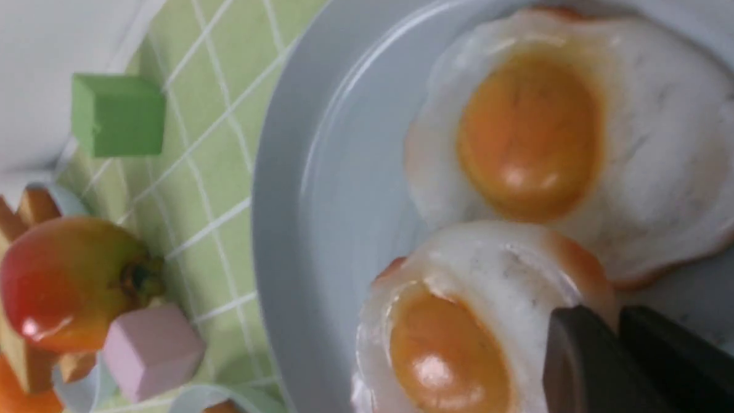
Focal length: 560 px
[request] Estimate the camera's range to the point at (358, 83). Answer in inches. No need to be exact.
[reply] 7
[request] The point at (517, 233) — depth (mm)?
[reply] 126
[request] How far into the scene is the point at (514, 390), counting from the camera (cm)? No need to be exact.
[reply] 13
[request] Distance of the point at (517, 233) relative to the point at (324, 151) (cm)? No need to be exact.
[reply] 9
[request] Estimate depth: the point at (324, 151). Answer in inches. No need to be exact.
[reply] 8
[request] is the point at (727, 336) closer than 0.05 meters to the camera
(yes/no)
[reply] no
